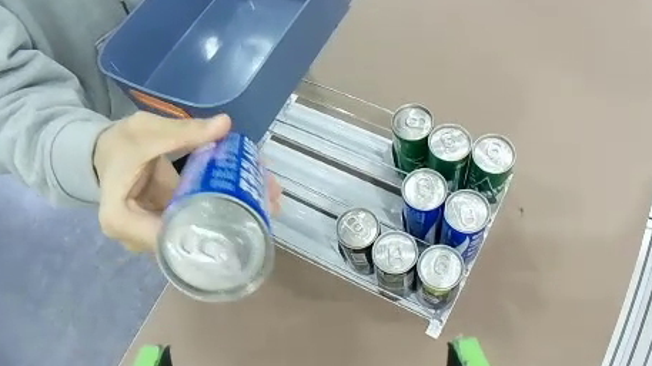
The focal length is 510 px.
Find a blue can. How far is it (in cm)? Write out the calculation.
Pixel: (425, 188)
Edge pixels: (404, 200), (442, 209)
Apparent span = √((442 - 404)² + (209 - 200)²) = 39 px
Actual span ≈ 4.3 cm
Depth = focal length · actual span / apparent span = 510 · 4.3 / 39 = 56.2 cm
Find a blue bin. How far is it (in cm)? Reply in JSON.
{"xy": [226, 37], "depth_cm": 62.5}
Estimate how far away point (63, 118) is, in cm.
40.3
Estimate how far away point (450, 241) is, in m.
0.59
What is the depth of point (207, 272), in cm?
26.5
